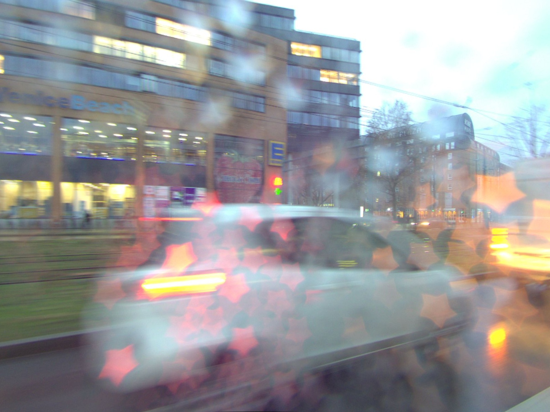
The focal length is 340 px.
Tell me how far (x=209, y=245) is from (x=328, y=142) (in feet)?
161

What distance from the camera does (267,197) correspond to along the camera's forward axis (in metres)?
42.7

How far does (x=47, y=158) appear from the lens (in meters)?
31.6

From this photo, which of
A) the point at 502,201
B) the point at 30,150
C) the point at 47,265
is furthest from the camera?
the point at 30,150

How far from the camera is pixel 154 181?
117 feet

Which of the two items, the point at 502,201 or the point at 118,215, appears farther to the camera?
the point at 118,215

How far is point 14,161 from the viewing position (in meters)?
30.6

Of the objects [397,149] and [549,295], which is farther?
[397,149]

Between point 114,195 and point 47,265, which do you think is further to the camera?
point 114,195

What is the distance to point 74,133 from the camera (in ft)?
117

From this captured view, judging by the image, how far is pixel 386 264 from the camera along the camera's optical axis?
3.05m

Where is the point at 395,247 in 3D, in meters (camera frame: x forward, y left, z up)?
(3.05, -1.06, -0.35)

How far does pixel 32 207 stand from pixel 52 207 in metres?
1.78

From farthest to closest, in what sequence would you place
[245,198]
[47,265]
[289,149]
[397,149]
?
[397,149], [289,149], [245,198], [47,265]

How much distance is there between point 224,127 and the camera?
6.15 m

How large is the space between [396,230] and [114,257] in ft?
32.7

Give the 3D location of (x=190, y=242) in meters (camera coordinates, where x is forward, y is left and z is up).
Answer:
(2.24, 0.57, -0.23)

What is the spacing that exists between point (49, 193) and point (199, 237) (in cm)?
3600

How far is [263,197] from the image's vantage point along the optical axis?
42.4 metres

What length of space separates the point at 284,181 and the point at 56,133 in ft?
84.2

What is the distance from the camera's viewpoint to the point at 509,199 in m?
6.60

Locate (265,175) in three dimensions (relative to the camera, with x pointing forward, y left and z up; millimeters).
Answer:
(42612, 1185, 3676)

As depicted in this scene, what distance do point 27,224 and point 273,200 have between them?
2615 cm
